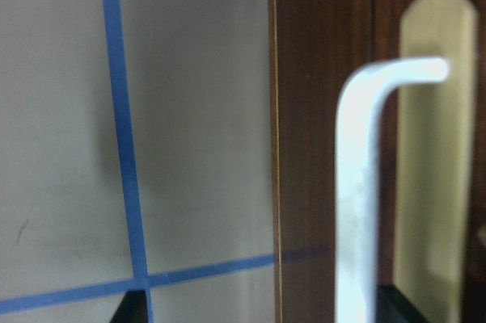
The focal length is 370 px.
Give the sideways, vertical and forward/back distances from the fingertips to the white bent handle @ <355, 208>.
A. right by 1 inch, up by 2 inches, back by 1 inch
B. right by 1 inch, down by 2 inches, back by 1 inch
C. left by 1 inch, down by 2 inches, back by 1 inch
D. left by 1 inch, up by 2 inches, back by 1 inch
A.
